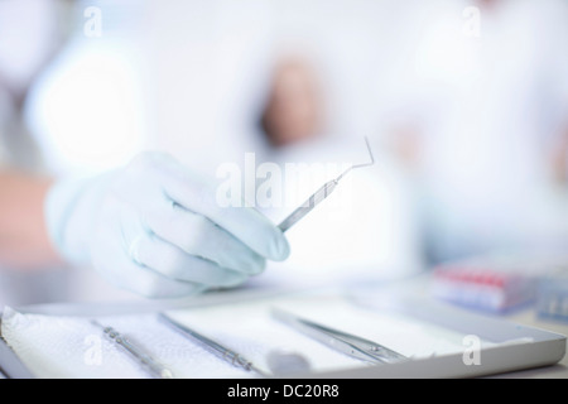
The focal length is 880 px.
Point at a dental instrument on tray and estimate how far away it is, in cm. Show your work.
Location: (340, 340)
Endpoints: (272, 313), (403, 360)
Apparent size = √((403 − 272)² + (360 − 313)²) = 139 px
Actual size ≈ 8.9 cm
Depth = focal length × actual size / apparent size = 880 × 8.9 / 139 = 56.3 cm
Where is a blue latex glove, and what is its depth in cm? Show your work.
Location: (159, 229)
Endpoints: (46, 208), (288, 254)
Apparent size = √((288 − 46)² + (254 − 208)²) = 246 px
Actual size ≈ 18.1 cm
Depth = focal length × actual size / apparent size = 880 × 18.1 / 246 = 64.7 cm
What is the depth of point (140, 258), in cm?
64.5
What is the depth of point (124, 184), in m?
0.658
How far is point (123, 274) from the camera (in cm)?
66.4
